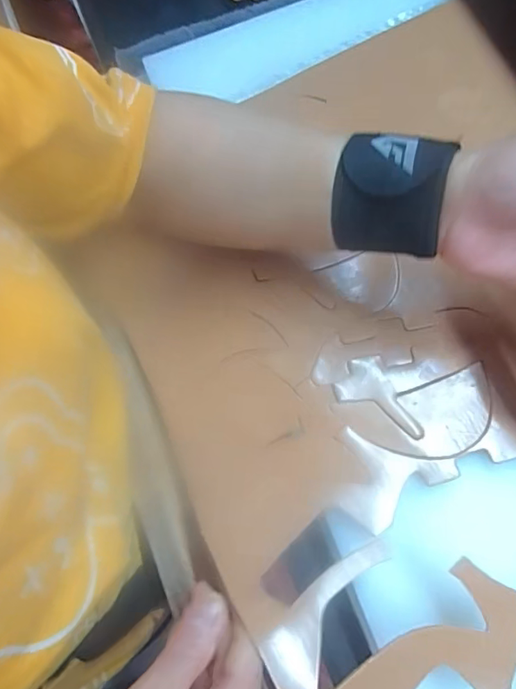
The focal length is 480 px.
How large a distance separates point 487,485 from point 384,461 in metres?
0.064

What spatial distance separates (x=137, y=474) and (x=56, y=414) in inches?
4.91

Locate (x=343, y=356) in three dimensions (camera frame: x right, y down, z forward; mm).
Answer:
(60, 11, 327)

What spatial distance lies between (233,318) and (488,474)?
0.649 feet

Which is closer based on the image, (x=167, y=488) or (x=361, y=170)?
(x=361, y=170)

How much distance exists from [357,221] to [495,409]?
6.26 inches

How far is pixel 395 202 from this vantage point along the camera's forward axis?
9.39 inches

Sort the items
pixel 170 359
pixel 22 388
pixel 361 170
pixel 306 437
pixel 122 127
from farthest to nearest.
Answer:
pixel 170 359 > pixel 306 437 > pixel 122 127 > pixel 361 170 > pixel 22 388

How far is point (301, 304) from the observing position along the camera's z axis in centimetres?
34.2

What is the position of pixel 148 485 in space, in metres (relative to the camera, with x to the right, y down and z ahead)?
(-0.076, 0.104, 0.340)

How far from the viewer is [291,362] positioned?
1.089ft

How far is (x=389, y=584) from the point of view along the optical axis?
0.853 ft

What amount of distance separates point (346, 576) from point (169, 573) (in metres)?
0.135

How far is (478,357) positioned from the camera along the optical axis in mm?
321

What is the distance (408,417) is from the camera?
1.019 feet

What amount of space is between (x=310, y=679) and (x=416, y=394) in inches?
7.00

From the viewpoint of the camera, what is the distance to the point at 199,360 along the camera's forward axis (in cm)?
34.5

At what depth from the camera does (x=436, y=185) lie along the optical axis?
22.6 centimetres

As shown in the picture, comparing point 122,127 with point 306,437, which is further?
point 306,437

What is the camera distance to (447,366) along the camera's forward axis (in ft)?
1.046

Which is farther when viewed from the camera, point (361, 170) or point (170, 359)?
point (170, 359)

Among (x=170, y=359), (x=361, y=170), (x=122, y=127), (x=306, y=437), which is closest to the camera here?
(x=361, y=170)

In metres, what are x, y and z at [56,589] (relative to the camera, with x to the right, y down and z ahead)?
(-0.094, 0.118, 0.223)
